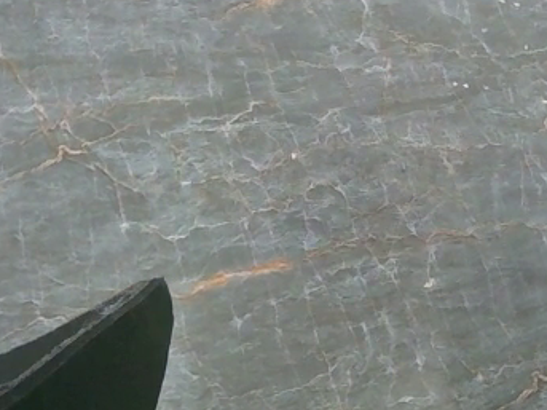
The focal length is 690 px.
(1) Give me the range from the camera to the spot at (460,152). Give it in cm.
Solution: About 41.1 cm.
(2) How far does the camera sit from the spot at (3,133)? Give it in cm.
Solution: About 39.1 cm.
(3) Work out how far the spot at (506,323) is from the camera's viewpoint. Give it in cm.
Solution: About 38.1 cm.
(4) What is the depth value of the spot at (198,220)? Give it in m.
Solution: About 0.385 m.
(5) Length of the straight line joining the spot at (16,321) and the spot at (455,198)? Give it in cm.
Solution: About 24.4 cm.
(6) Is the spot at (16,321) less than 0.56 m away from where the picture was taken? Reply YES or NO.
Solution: YES.
